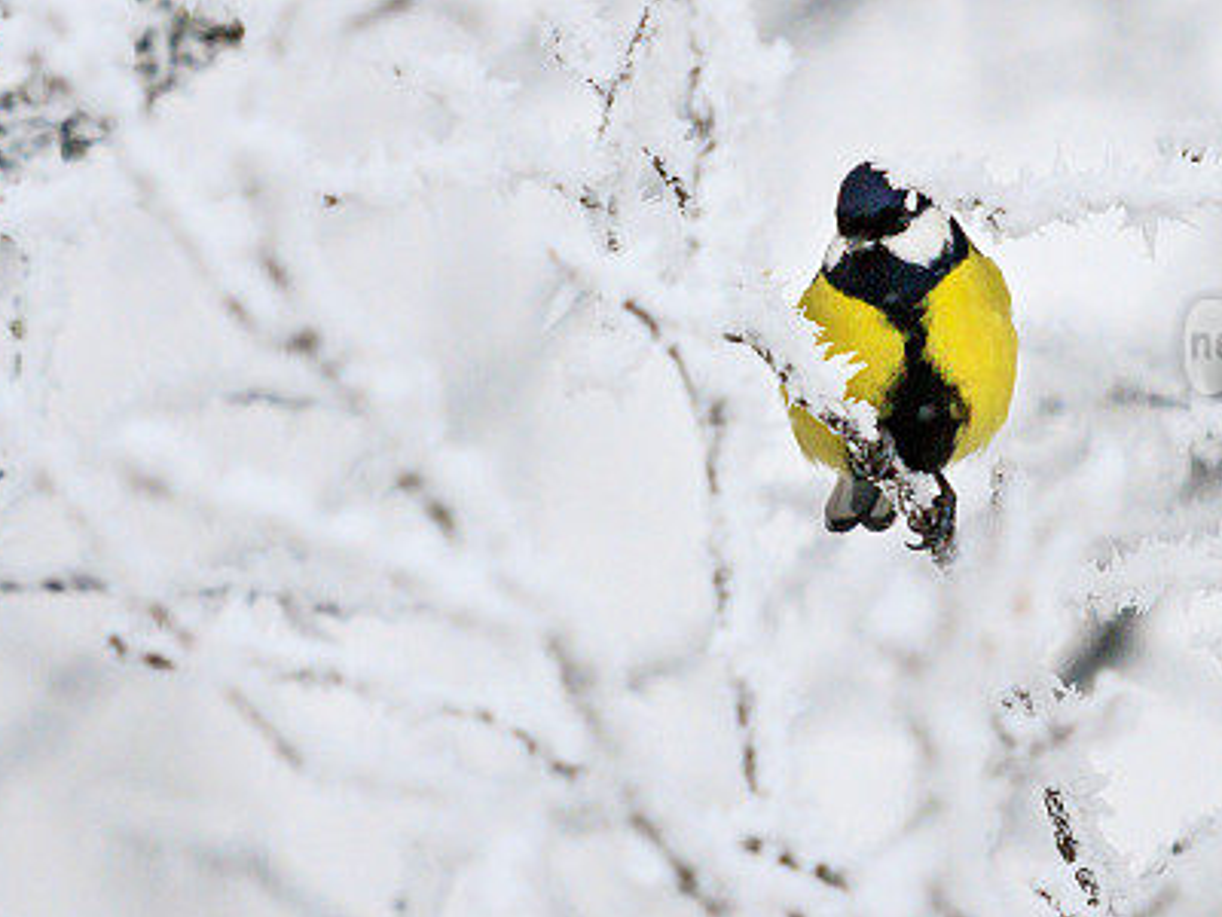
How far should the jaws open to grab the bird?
55 mm
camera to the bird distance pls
544 mm
